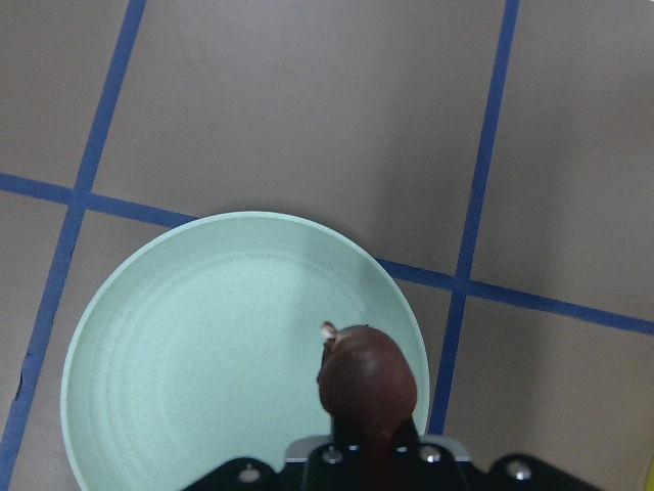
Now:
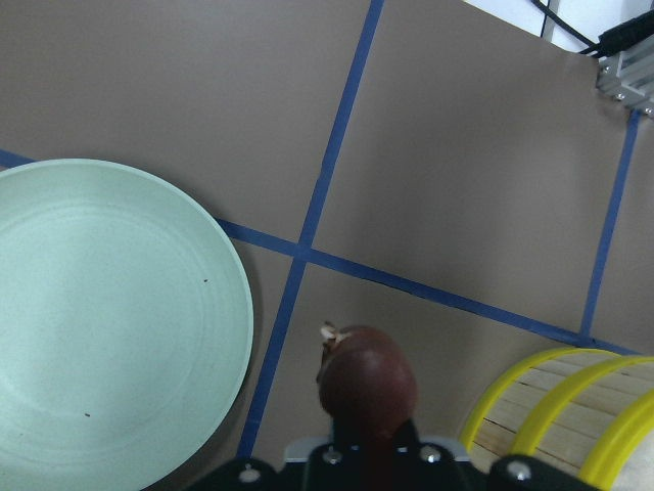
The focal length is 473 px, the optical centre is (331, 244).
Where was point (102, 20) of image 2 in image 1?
[235, 60]
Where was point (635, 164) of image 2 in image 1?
out of view
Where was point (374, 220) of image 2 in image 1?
[533, 242]
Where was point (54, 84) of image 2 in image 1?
[196, 133]
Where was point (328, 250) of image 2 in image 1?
[488, 279]
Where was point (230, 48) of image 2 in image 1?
[365, 73]
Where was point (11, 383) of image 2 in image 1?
[187, 448]
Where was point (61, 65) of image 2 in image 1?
[201, 113]
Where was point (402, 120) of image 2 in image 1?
[552, 128]
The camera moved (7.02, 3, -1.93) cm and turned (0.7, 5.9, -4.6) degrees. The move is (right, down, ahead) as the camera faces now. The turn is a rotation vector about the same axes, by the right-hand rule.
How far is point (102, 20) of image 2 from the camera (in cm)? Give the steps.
In image 1: (235, 60)
Lens distortion: small
With the camera's turn undone = (235, 60) rotated by (-0.7, -5.9, 4.6) degrees = (199, 53)
Disparity in x = 199 - 102 = 97 px
Pixels from centre = 199 - 331 = -132 px
Depth = (focal length * move right - pixels from centre * move ahead) / disparity = (473 * 7.02 - (-132) * (-1.93)) / 97 = (3320.46 - 254.76) / 97 = 3065.7 / 97 = 31.6 cm
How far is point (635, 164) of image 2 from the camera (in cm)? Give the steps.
In image 1: out of view, so can't triangulate
Estimated depth: about 41.5 cm
